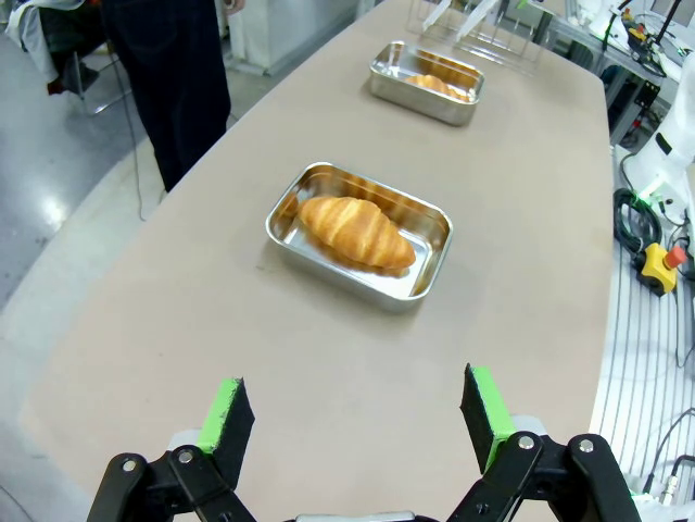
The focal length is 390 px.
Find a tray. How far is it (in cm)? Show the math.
Position in the image: (424, 223)
Endpoints: (334, 282), (382, 185)
Size in the image = sqrt((382 - 334)^2 + (282 - 185)^2) = 108 px
Actual size: about 12.5 cm
Distance from the camera = focal length * actual size / size in the image = 390 * 12.5 / 108 = 45.1 cm
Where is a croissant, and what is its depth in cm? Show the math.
Position in the image: (351, 225)
Endpoints: (311, 198), (411, 264)
Size in the image = sqrt((411 - 311)^2 + (264 - 198)^2) = 120 px
Actual size: about 13.8 cm
Distance from the camera = focal length * actual size / size in the image = 390 * 13.8 / 120 = 44.9 cm
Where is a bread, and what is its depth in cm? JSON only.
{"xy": [424, 81], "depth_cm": 58.4}
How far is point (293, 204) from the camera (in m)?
0.45
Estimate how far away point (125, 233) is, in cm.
147.4
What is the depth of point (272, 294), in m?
0.42
